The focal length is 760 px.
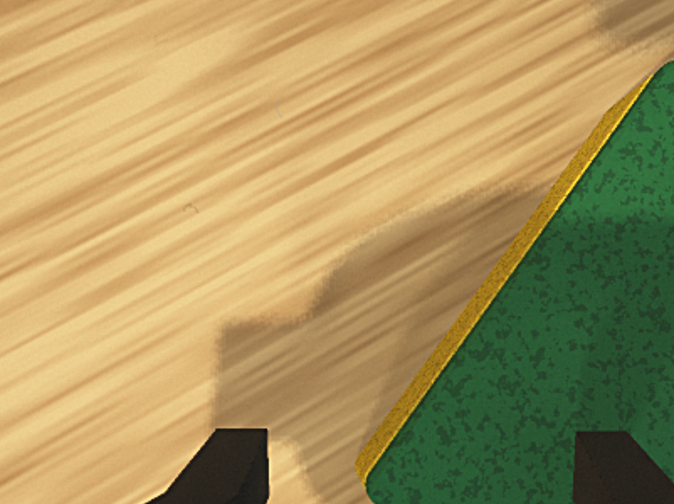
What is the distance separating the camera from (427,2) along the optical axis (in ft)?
0.606

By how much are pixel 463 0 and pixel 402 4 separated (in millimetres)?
15

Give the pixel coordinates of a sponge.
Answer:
(647, 335)

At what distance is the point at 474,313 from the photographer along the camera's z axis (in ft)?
0.511

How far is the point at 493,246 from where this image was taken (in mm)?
177

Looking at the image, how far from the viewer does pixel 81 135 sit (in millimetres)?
176

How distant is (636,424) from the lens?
0.141 m

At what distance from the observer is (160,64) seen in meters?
0.179

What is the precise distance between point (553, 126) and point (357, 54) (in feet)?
0.166

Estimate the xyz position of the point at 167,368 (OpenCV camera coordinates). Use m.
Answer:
(-0.037, 0.026, 0.169)

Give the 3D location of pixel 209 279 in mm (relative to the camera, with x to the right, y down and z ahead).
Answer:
(-28, 6, 173)

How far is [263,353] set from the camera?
0.171 meters

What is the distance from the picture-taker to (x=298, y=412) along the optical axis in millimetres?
169
